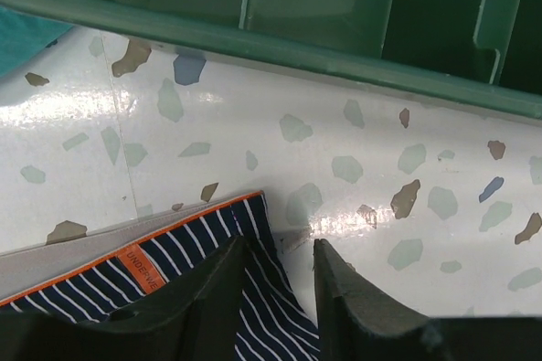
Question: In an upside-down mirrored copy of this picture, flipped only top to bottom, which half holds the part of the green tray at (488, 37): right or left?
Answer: Right

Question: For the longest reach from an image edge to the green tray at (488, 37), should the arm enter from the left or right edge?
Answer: Left

